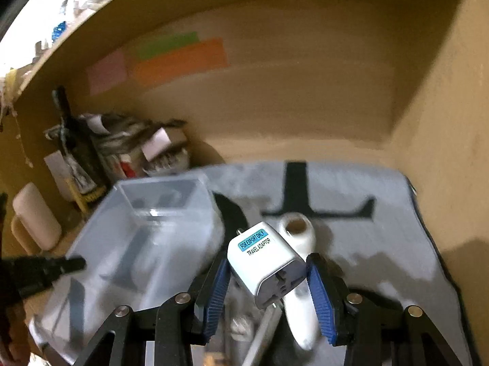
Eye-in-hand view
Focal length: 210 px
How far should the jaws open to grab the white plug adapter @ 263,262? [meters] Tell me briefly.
The true width of the white plug adapter @ 263,262 is 0.031 meters.
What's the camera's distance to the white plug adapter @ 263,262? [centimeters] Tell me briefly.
The white plug adapter @ 263,262 appears at a camera distance of 9.9 centimeters.
